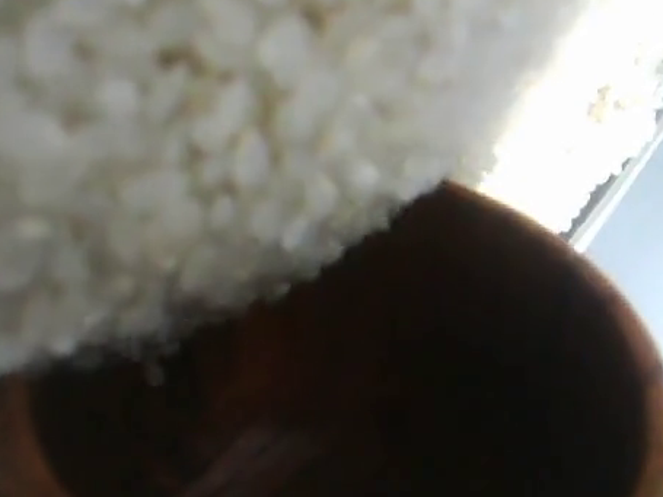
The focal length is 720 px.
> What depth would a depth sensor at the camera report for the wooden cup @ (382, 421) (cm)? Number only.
11.6
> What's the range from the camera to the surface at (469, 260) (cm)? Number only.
10.7
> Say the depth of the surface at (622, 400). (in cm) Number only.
8.7
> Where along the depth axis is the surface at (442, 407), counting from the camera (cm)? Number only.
11.3
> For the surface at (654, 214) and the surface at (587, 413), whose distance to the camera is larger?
surface at (654, 214)
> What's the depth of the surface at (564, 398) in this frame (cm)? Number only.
9.7
